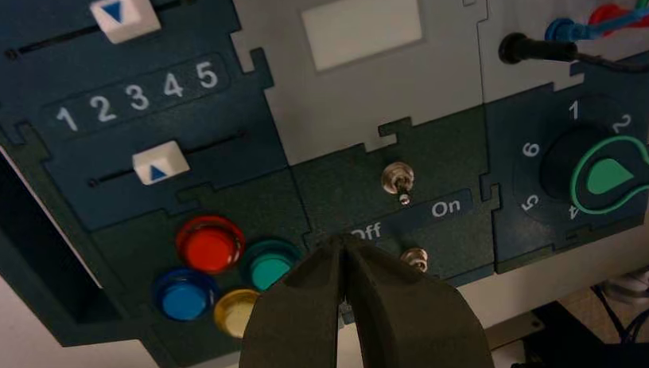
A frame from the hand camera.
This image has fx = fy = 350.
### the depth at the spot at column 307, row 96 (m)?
I'd estimate 0.153 meters.

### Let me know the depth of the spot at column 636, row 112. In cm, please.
18.4 centimeters, roughly.

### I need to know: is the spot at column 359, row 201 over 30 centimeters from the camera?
No.

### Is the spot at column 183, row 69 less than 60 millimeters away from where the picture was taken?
No.

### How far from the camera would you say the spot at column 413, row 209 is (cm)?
I'd estimate 18.5 centimeters.

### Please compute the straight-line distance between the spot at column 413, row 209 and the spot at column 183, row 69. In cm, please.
12.9 centimeters or so.

